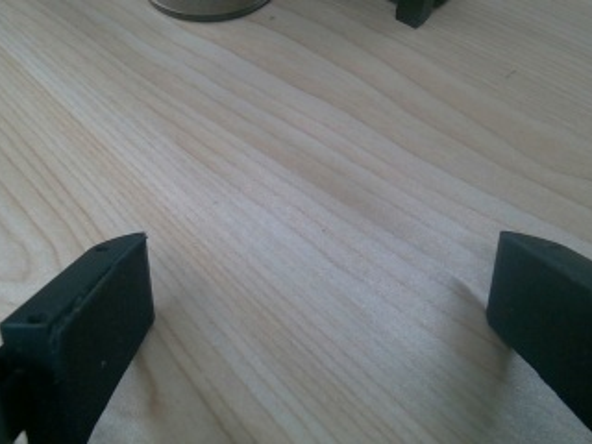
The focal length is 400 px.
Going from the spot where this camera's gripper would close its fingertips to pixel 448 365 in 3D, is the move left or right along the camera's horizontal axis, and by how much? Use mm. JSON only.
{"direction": "right", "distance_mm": 30}

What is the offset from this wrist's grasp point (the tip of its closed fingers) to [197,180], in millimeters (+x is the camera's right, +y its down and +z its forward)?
(-32, -18, 0)

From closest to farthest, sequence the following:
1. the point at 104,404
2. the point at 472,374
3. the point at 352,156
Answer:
1. the point at 104,404
2. the point at 472,374
3. the point at 352,156

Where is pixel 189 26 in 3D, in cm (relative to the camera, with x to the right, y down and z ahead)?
(-3.8, -7.0, 14.3)

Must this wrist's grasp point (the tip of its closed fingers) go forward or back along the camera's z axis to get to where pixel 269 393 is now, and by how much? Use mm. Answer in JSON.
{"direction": "back", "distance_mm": 24}

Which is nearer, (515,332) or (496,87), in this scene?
(515,332)

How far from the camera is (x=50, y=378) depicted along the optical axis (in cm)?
5.3

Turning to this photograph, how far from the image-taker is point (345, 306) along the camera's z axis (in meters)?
0.098

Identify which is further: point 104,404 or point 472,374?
point 472,374

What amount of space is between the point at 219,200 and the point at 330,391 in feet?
0.183

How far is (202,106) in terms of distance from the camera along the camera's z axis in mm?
125

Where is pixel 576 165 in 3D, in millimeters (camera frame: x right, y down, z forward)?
(81, -16, 119)

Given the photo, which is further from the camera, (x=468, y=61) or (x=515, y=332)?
(x=468, y=61)

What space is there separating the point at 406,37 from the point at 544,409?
11.9cm

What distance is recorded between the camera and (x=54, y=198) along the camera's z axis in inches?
4.28

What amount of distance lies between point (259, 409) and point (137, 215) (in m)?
0.059

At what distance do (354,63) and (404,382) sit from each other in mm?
100

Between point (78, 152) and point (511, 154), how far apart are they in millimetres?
128

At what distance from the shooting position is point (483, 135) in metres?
0.123

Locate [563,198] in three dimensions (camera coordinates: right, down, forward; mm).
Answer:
(74, -6, 114)

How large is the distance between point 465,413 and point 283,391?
3.9 centimetres

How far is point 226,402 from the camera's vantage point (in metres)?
0.087

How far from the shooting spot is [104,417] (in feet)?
0.278

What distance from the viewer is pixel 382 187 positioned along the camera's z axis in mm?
113

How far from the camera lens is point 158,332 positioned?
0.306 feet

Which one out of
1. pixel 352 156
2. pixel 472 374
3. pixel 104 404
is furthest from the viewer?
pixel 352 156

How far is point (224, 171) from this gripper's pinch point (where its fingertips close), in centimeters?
3.3
